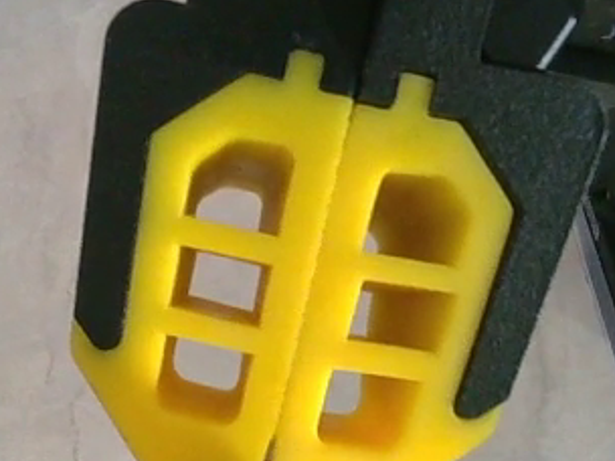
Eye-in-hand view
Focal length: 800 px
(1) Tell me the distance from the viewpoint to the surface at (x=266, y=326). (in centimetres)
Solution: 9.0cm, roughly.
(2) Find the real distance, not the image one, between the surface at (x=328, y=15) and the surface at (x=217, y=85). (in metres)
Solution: Somewhere around 0.014m.
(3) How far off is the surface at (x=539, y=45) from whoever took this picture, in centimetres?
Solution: 8.3cm, roughly.
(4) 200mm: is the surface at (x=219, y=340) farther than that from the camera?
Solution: No
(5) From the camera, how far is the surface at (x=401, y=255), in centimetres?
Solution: Somewhere near 9.8cm.
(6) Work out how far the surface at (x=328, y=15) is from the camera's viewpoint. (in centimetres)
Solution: About 8.4cm.
